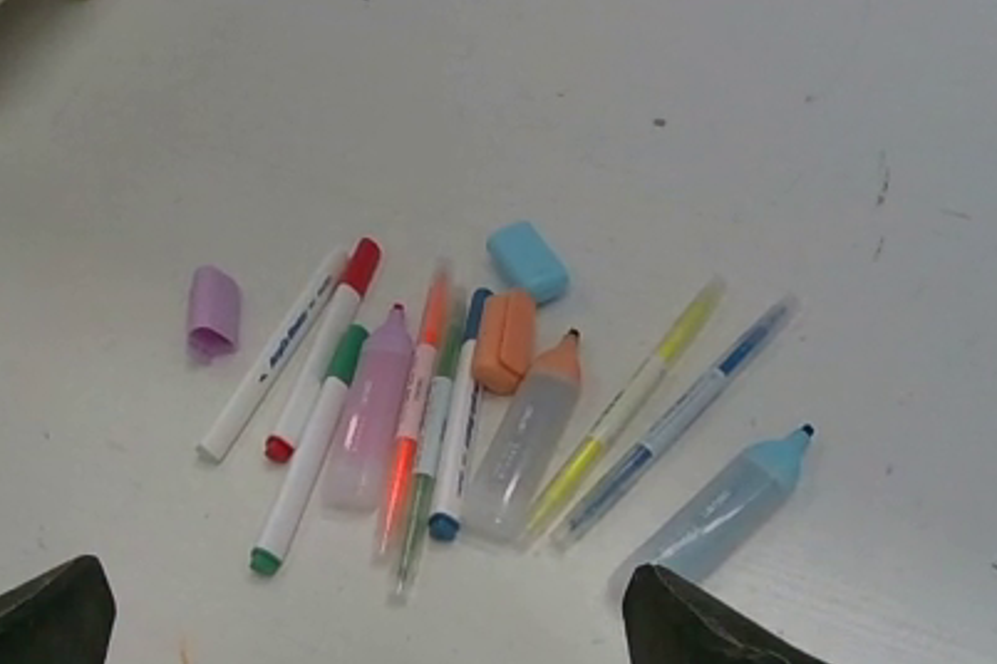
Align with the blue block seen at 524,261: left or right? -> right
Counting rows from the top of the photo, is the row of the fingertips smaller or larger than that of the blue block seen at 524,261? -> larger
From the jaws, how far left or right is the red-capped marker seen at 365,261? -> 0.6 in left
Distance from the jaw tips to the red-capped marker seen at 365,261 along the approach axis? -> around 11.4 in
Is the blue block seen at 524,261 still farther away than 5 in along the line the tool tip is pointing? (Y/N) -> Y
